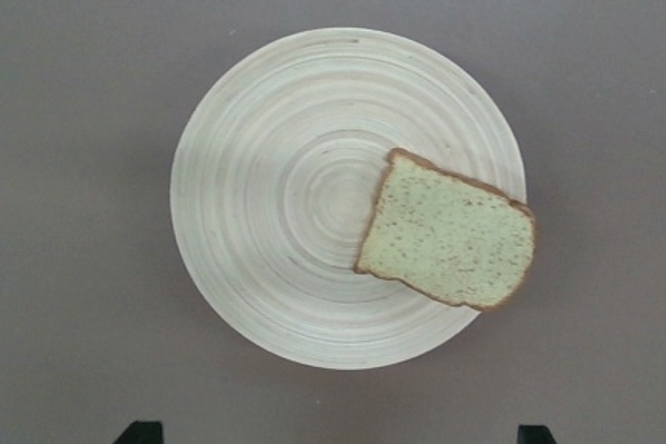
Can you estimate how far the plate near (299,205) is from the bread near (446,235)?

0.132 metres.

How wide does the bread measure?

0.142 metres.

